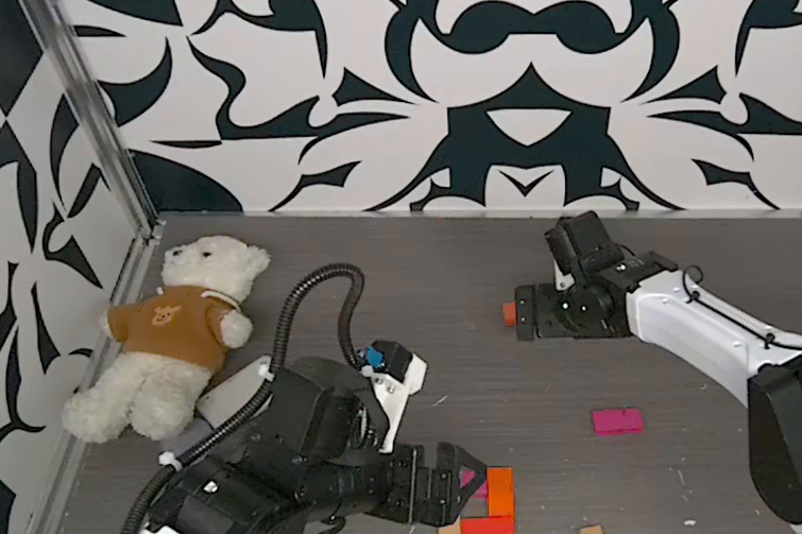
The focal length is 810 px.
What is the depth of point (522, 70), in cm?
108.9
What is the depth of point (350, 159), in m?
1.198
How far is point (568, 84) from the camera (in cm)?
110.1
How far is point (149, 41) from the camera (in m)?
1.040
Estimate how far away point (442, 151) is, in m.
1.184
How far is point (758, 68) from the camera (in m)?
1.090
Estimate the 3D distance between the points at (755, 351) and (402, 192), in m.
0.730
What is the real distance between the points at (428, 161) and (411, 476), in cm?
65.3
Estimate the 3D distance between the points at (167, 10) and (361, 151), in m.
0.313
